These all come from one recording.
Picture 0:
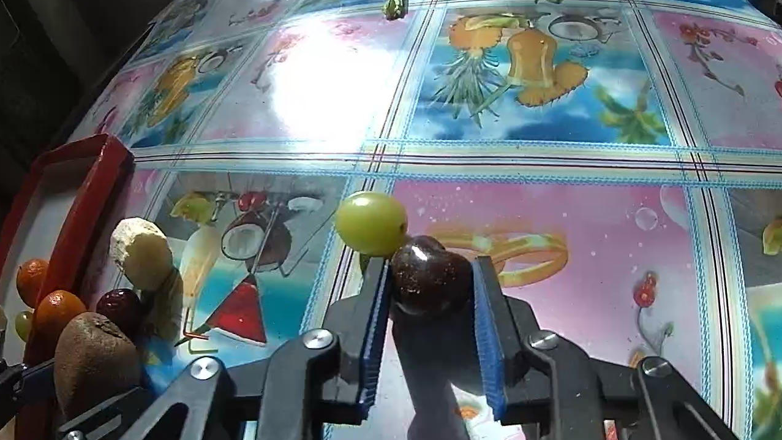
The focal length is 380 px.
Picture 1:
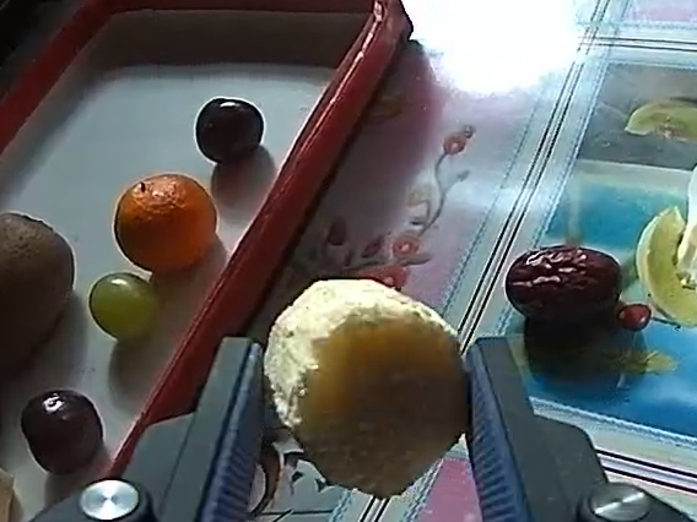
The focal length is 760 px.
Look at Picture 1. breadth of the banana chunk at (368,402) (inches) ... 1.3
